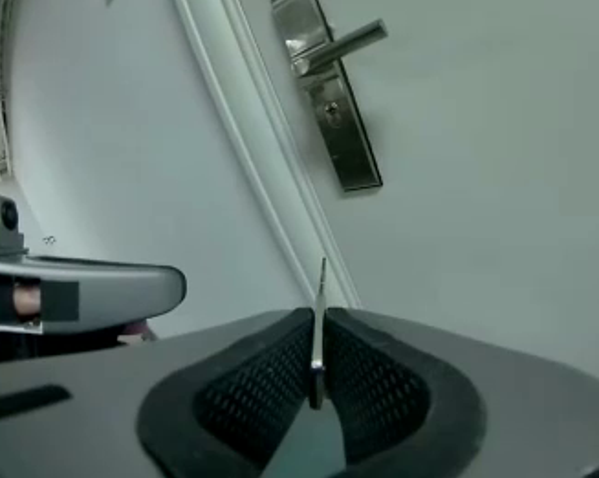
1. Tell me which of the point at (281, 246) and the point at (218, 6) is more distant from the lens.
The point at (281, 246)
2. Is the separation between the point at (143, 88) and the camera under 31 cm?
No
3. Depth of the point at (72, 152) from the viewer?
Roughly 112.6 cm
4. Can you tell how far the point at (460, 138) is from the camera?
Roughly 30.5 cm
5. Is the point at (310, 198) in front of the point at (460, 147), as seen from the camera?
No
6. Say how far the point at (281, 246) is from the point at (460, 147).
Roughly 41.6 cm
